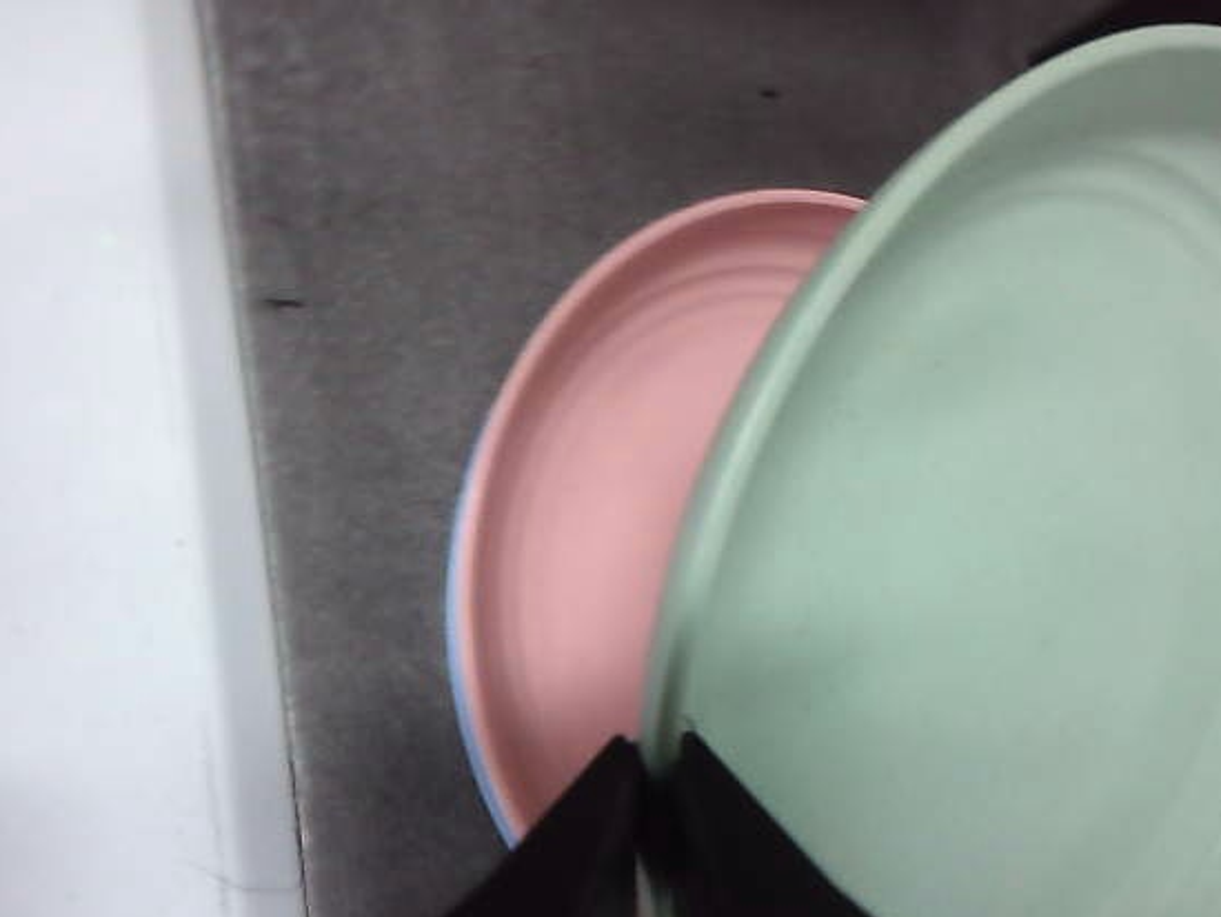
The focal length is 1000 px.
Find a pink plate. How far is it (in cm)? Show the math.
Pixel: (591, 511)
Endpoints: (477, 772), (723, 199)
Size in the image = sqrt((723 - 477)**2 + (772 - 199)**2) = 624 px
Actual size ~ 15.0 cm
Distance = focal length * actual size / size in the image = 1000 * 15.0 / 624 = 24.0 cm
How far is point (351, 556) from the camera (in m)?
0.235
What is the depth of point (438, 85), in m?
0.257
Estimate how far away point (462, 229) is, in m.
0.255
